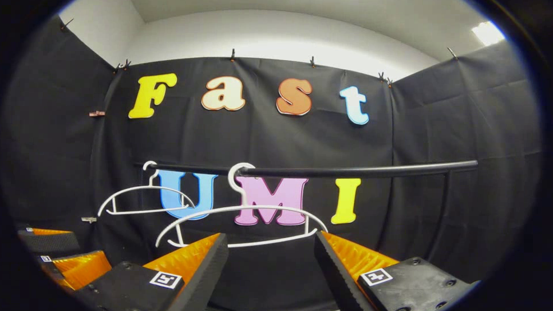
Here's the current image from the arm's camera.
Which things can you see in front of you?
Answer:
I can see white hangers, a black rail, colourful letters, black curtains, clips and orange-and-black gripper fingers.
What's the range from the camera to the rail near (x=359, y=171), in cm? Just the number.
Answer:
23.2
More than 180cm between the camera and point (x=243, y=178)?
Answer:
no
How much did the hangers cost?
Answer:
I can't tell from the photo.
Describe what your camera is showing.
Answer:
A fisheye view shows white hangers by a dark horizontal rail, with colourful letters on a black curtain behind and gripper fingers in the foreground.
How far is point (x=375, y=138) from point (x=193, y=168), in cm? Just the number.
Answer:
99.3
how far away is point (x=271, y=60) from the camera in this shot
(Unit: cm) Just the number.
Answer:
93.9
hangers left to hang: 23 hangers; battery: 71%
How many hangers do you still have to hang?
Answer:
23 hangers.
